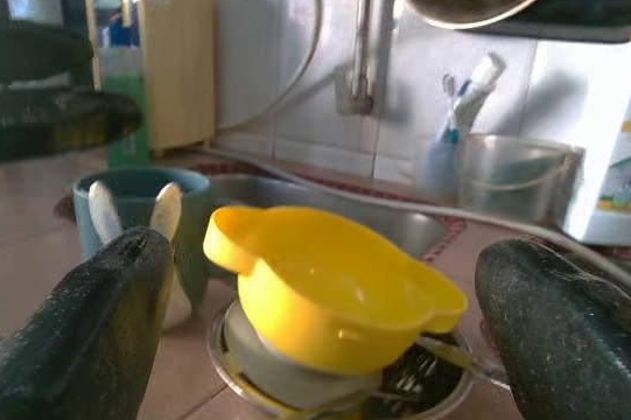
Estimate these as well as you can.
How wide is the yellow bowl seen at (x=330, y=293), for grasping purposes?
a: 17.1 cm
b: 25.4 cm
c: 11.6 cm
c
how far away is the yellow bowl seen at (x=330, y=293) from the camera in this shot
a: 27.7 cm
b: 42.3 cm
a
